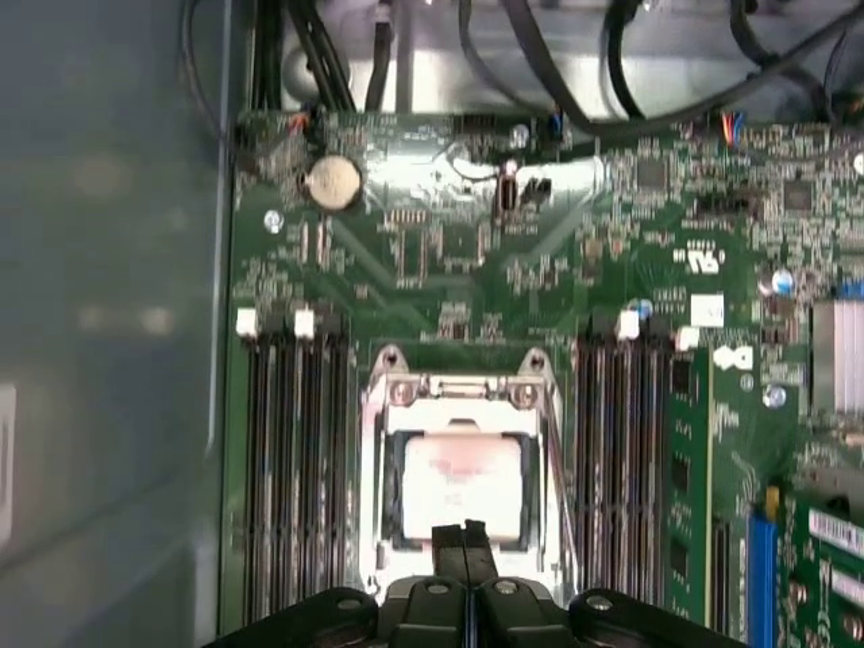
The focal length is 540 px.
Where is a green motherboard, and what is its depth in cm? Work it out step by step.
Location: (640, 304)
Endpoints: (542, 574), (553, 123)
Apparent size = √((553 - 542)² + (574 - 123)²) = 451 px
Real size ≈ 16.7 cm
Depth = focal length · real size / apparent size = 540 · 16.7 / 451 = 20.0 cm
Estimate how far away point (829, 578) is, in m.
0.168
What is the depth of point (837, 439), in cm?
20.4
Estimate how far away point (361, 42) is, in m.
0.226
